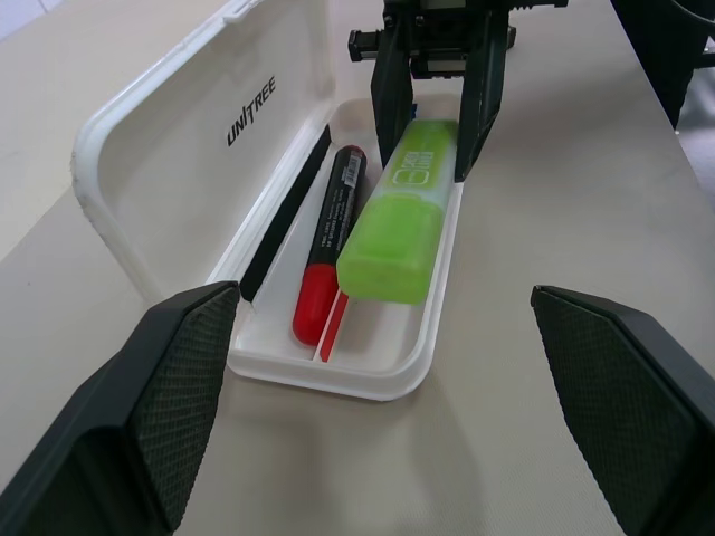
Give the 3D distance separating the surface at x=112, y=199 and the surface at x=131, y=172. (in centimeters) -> 1.1 centimeters.
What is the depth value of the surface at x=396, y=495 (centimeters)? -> 14.8 centimeters.
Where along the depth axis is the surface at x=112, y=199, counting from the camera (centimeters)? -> 12.6 centimeters.
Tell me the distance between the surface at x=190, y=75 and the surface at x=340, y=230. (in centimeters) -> 8.9 centimeters.
